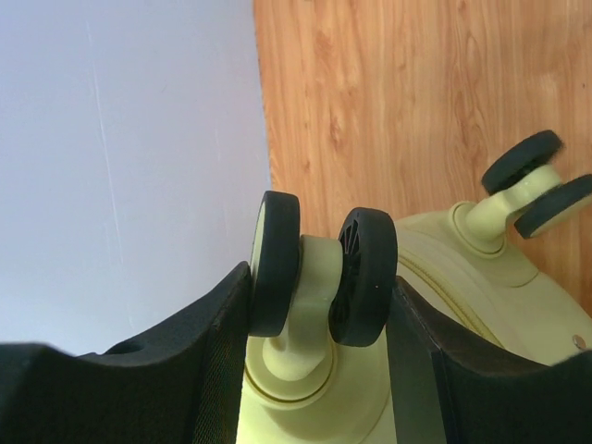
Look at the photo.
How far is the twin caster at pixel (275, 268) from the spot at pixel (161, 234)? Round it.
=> 44 cm
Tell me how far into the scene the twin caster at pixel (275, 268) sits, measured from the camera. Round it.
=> 13 cm
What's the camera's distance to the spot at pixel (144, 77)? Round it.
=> 52 cm
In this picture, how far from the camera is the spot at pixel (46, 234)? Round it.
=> 46 cm
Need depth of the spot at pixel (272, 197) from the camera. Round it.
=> 14 cm
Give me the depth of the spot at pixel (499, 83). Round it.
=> 36 cm
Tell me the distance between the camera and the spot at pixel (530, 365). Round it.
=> 7 cm
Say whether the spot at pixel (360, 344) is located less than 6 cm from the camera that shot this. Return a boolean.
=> False
